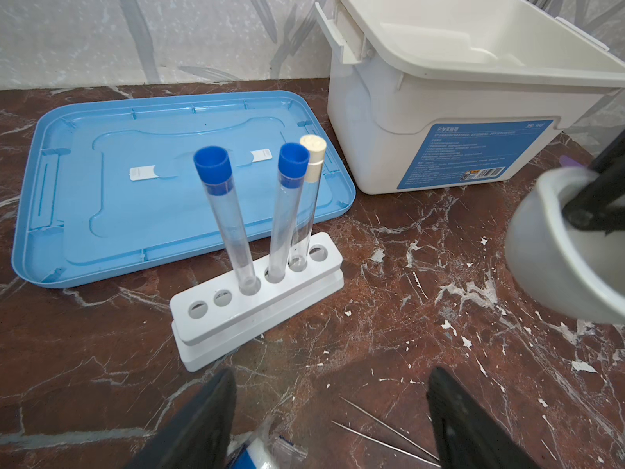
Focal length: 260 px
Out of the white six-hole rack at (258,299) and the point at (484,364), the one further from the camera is the point at (484,364).
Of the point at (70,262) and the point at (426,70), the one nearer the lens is the point at (426,70).
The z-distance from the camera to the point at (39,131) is 329mm.
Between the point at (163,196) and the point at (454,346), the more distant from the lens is the point at (163,196).
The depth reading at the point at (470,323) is 275mm.
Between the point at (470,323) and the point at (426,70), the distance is 239mm.
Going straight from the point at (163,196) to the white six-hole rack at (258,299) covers 181mm.
